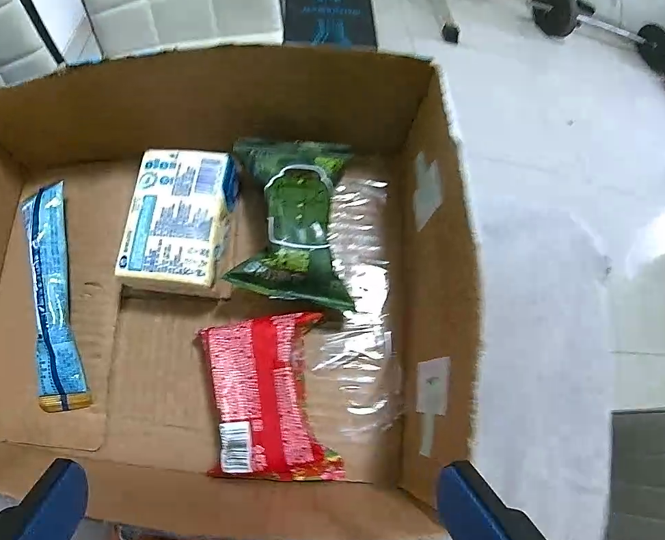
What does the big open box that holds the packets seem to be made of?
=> Brown cardboard
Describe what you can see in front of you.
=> I'm looking down into an open brown box holding a long blue sachet, a cream and blue pack, a green packet, a red packet and some clear plastic. The box sits on a pale, shiny floor, and two dark blue tips show at the bottom edge of my view.
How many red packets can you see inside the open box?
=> There is one red packet in the box.
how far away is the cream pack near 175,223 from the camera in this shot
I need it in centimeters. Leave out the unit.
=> 23.4
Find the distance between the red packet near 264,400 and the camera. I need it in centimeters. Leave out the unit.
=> 21.4
